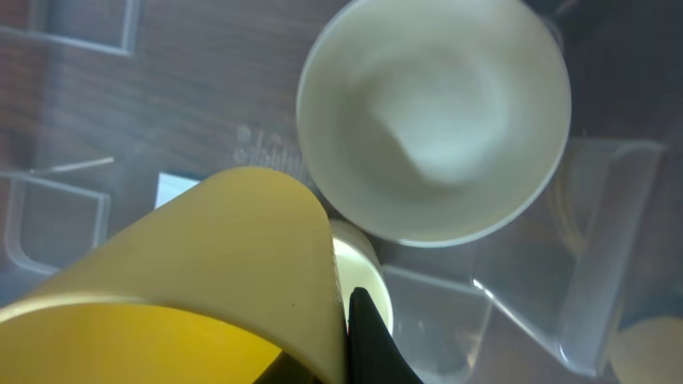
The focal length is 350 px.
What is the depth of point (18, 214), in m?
0.262
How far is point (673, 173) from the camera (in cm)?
20.7
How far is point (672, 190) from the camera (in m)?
0.208
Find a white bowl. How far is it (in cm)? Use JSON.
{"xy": [434, 100], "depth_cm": 20.4}
